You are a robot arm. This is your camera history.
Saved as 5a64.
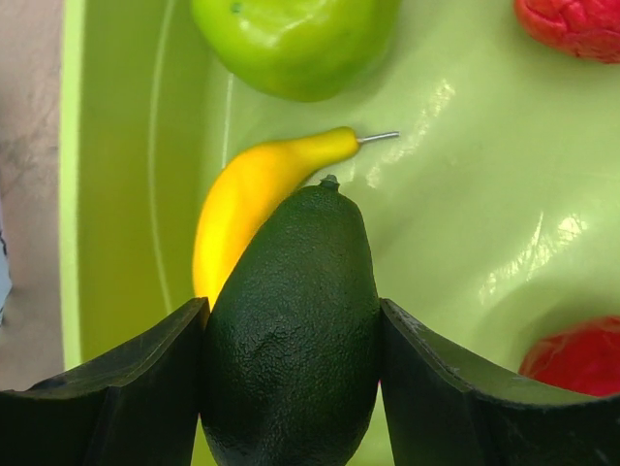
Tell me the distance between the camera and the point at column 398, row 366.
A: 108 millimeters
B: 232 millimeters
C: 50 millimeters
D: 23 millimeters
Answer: A
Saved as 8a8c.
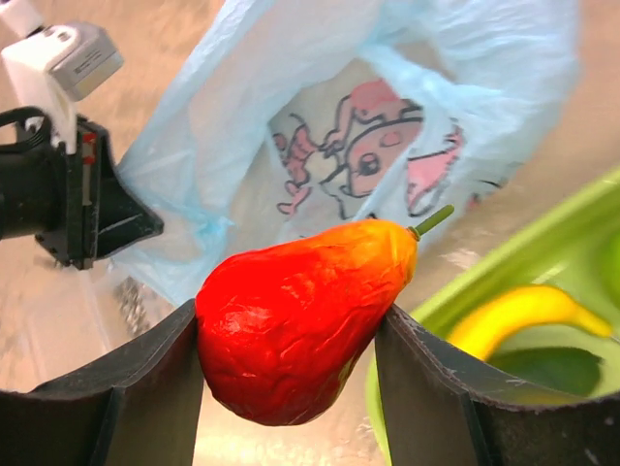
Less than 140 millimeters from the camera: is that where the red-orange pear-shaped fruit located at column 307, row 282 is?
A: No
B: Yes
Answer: B
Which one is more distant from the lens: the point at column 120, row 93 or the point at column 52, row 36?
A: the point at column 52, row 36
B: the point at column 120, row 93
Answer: B
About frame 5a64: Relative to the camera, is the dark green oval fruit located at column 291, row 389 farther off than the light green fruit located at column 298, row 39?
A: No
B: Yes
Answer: A
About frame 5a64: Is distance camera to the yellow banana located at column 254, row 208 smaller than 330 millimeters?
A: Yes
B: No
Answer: A
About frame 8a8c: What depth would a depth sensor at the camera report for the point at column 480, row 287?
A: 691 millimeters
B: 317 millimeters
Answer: B
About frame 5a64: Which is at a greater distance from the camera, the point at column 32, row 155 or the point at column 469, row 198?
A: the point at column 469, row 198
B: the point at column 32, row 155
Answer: B
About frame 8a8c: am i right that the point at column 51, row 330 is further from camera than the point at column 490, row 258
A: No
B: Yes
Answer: B
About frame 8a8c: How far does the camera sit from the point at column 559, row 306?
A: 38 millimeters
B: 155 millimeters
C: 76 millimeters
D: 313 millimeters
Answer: D
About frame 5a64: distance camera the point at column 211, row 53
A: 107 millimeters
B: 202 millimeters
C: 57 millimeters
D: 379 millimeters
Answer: B
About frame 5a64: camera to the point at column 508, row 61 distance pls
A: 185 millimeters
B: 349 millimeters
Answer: A
